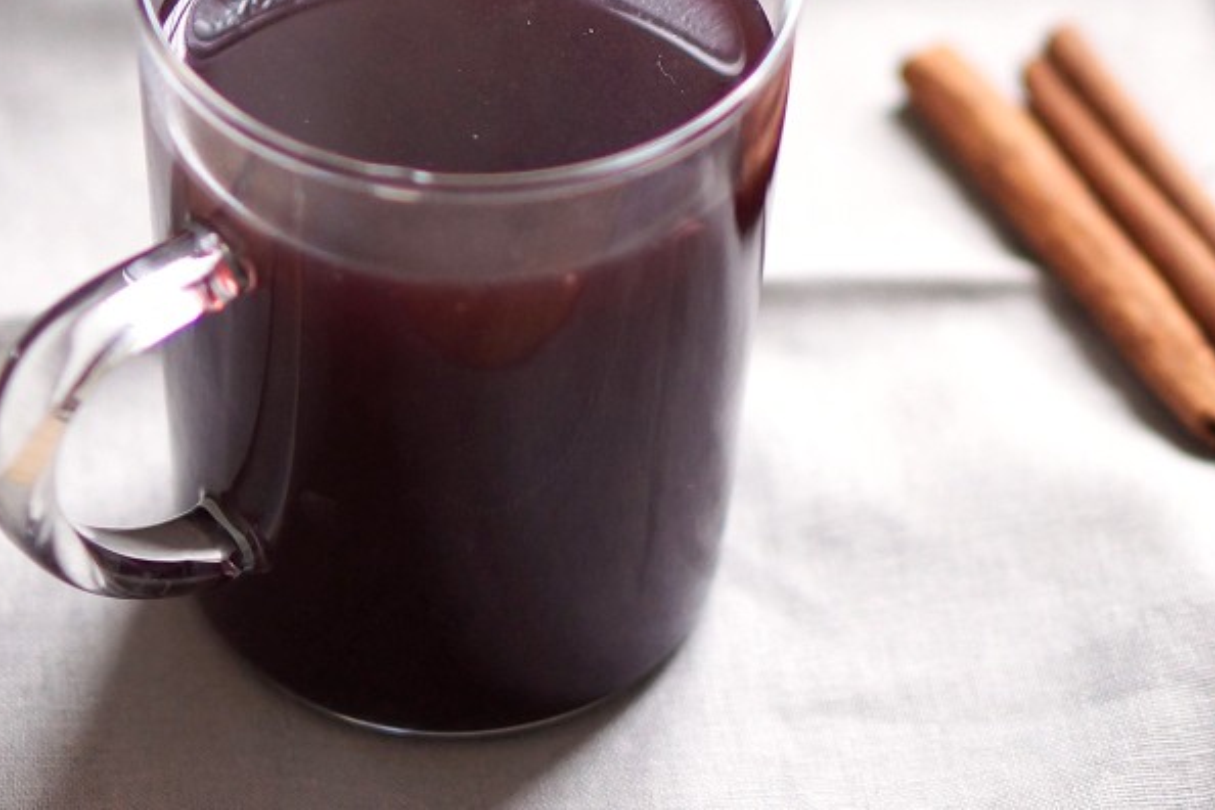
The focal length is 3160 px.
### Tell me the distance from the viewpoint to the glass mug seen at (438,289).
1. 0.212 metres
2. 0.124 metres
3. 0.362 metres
3. 0.362 metres

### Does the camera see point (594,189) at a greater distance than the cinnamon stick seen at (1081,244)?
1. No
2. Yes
1. No

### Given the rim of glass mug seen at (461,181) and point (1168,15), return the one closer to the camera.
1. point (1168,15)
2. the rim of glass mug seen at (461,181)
2. the rim of glass mug seen at (461,181)

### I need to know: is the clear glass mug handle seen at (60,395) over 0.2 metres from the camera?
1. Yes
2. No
1. Yes

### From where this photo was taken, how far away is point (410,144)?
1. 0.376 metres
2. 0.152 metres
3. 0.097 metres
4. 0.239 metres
1. 0.376 metres

